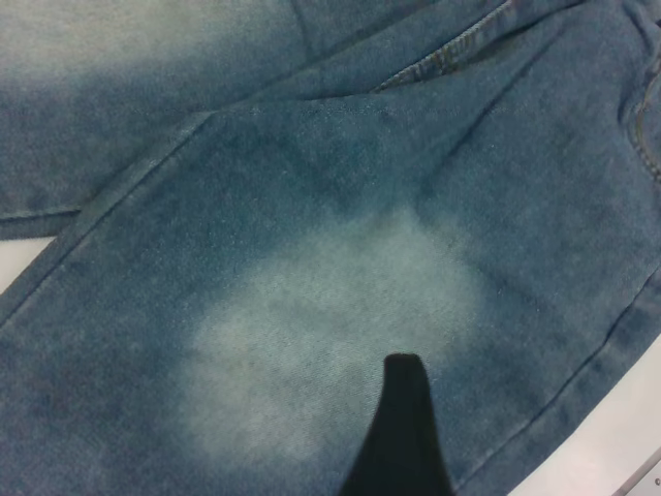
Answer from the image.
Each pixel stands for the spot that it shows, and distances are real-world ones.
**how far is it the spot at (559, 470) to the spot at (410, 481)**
About 24.9 cm apart.

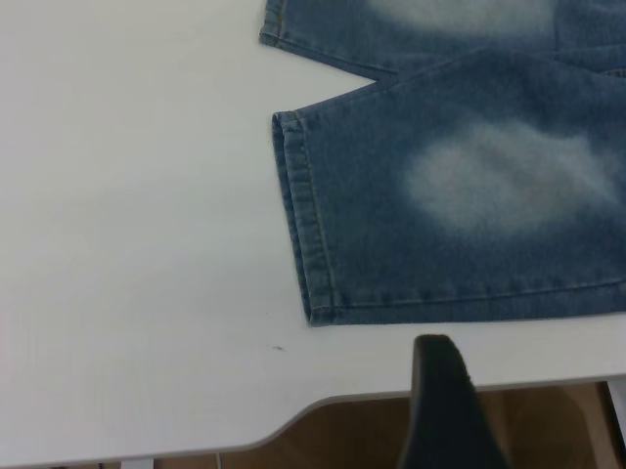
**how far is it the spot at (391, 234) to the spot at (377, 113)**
About 9.3 cm apart.

